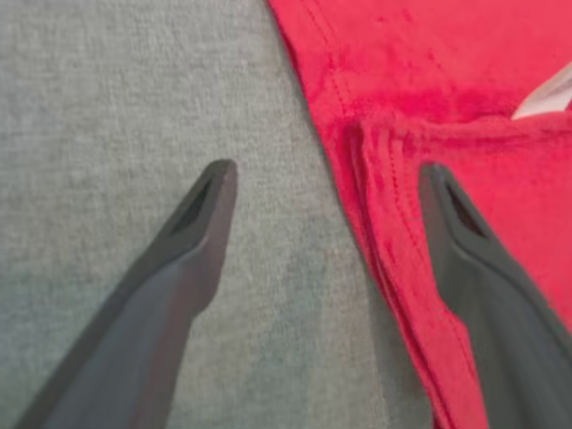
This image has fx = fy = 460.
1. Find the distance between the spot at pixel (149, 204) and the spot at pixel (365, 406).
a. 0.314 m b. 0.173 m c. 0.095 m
c.
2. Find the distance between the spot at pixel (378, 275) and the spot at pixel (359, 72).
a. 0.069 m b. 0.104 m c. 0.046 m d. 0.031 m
a.
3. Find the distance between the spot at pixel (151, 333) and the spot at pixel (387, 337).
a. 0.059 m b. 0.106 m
b.
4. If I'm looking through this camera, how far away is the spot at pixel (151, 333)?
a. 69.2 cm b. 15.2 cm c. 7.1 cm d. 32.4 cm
c.
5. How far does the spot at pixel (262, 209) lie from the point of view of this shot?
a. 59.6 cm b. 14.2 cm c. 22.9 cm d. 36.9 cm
b.
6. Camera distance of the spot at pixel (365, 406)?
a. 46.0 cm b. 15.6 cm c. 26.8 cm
b.
